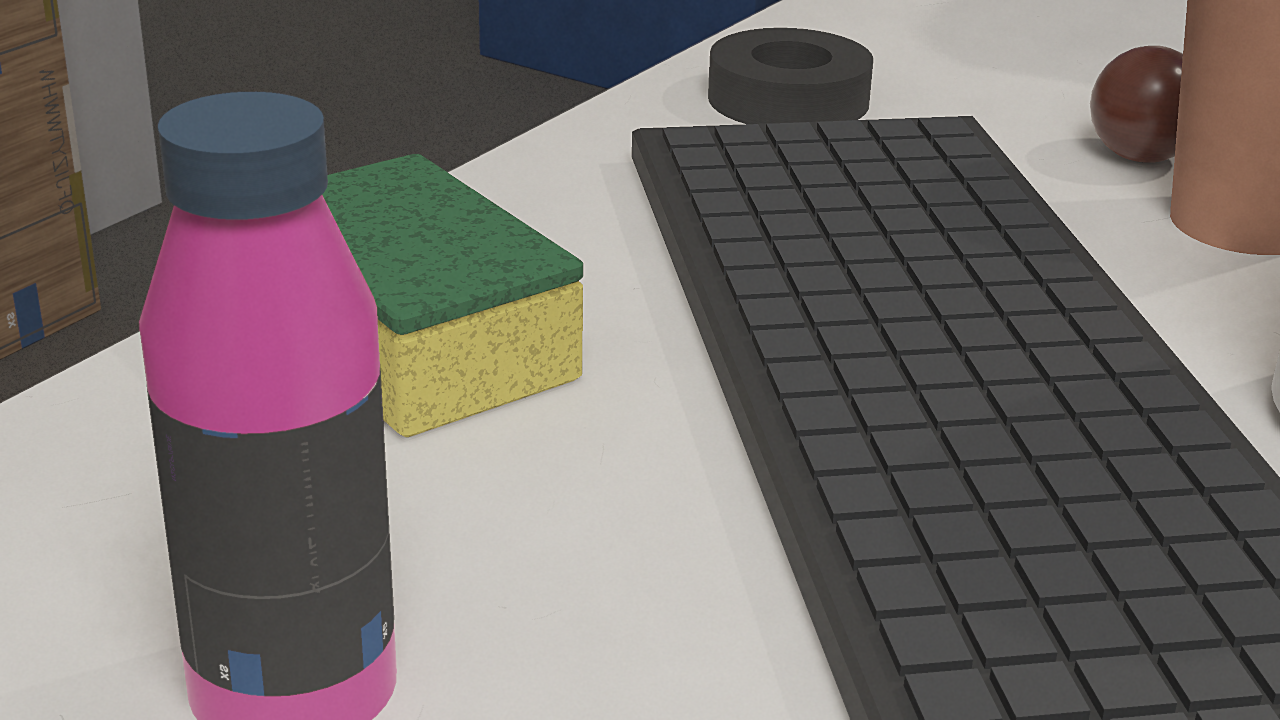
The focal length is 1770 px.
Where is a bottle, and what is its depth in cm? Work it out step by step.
Position in the image: (268, 421)
Endpoints: (150, 416), (381, 400)
Size in the image = √((381 − 150)² + (416 − 400)²) = 232 px
Actual size ≈ 4.5 cm
Depth = focal length × actual size / size in the image = 1770 × 4.5 / 232 = 34.3 cm
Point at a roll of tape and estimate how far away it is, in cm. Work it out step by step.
Position in the image: (789, 94)
Endpoints: (709, 76), (871, 76)
Size in the image = 871 − 709 = 162 px
Actual size ≈ 6.3 cm
Depth = focal length × actual size / size in the image = 1770 × 6.3 / 162 = 68.8 cm
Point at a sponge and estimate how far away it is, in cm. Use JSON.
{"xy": [456, 293], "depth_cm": 47.3}
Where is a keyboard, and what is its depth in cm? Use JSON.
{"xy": [969, 431], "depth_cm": 46.0}
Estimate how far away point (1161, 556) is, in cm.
41.3
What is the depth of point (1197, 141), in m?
0.588
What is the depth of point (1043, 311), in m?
0.520
